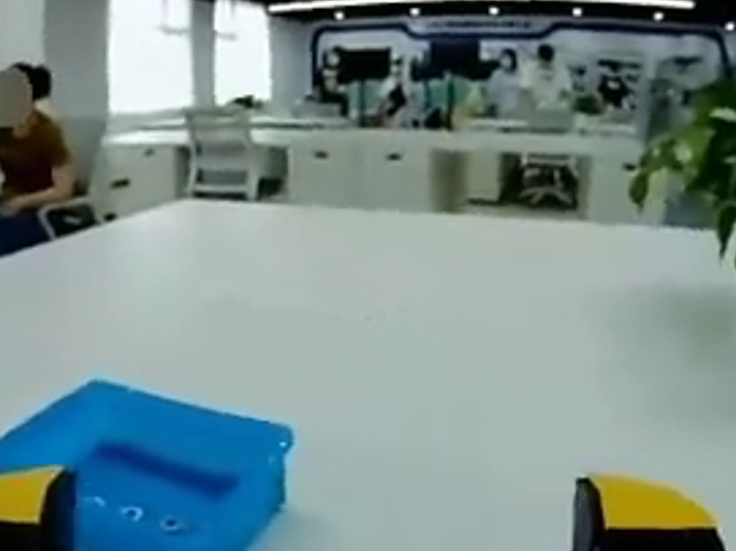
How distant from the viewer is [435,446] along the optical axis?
0.420 metres

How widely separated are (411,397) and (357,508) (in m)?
0.153

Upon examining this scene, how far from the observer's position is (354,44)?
16.823ft

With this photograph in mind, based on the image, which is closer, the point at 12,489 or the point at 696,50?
the point at 12,489

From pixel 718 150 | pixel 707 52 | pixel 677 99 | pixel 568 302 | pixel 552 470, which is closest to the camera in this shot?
pixel 552 470

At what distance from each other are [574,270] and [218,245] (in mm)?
583

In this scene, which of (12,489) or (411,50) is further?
(411,50)

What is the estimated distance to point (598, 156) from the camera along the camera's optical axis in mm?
2504

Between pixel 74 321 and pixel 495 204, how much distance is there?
4.467 meters

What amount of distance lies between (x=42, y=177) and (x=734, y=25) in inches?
229.51

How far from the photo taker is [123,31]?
4.610 meters

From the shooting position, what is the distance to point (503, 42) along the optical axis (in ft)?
16.293

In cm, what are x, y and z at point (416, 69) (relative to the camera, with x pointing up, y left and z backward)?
(187.4, -46.9, -500.3)

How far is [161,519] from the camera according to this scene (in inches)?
12.73

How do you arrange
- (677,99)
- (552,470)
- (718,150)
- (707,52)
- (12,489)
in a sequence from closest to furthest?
(12,489) < (552,470) < (718,150) < (677,99) < (707,52)

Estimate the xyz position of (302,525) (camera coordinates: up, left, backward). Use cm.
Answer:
(-15.7, 3.8, -33.4)

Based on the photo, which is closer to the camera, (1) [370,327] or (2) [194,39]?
(1) [370,327]

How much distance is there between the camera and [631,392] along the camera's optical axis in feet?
1.557

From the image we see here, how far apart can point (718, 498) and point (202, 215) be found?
1083 mm

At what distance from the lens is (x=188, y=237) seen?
1008 millimetres

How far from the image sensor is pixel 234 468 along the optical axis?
14.25 inches

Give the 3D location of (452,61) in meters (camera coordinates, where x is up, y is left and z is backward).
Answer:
(1.980, -0.813, -5.057)

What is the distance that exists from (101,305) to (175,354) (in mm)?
187
